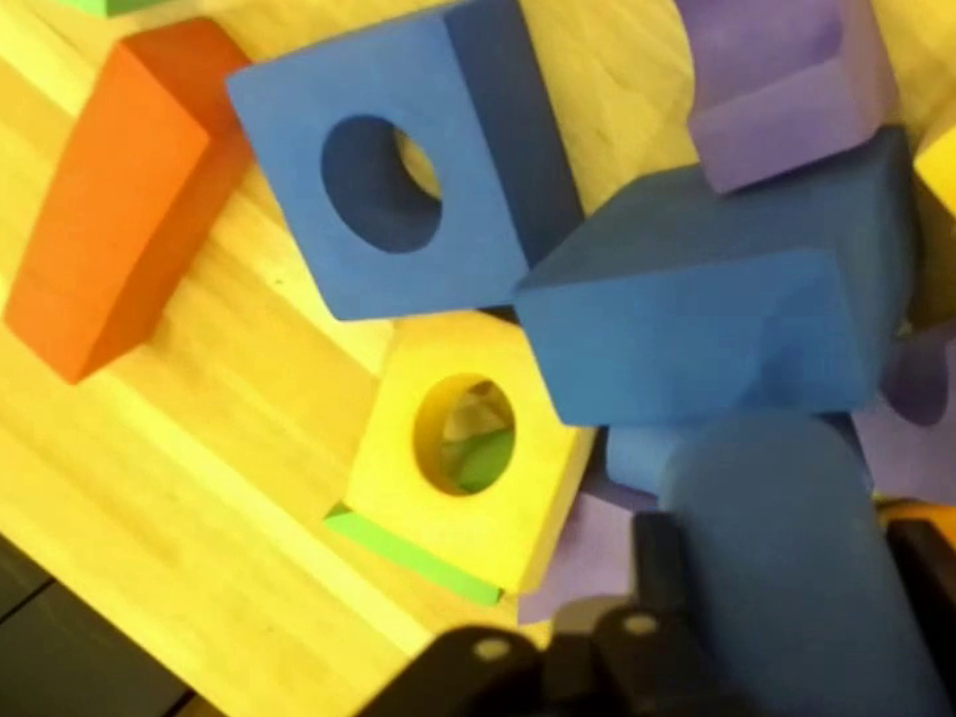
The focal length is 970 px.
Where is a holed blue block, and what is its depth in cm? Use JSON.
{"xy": [467, 185], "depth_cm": 24.8}
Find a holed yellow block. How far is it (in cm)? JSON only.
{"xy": [481, 533], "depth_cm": 28.9}
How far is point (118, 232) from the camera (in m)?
0.31
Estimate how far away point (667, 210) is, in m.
0.23
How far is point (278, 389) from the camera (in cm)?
38.0
